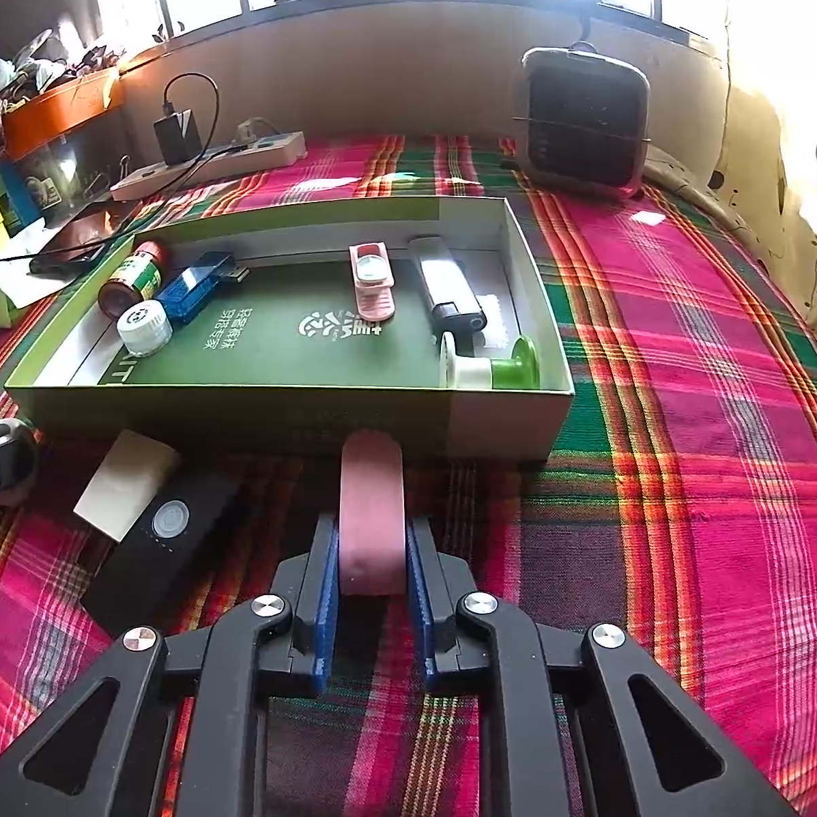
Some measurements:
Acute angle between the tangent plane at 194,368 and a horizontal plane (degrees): 0°
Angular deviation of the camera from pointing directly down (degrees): 40°
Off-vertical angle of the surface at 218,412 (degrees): 1°
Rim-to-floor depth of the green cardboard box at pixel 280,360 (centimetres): 3.4 cm
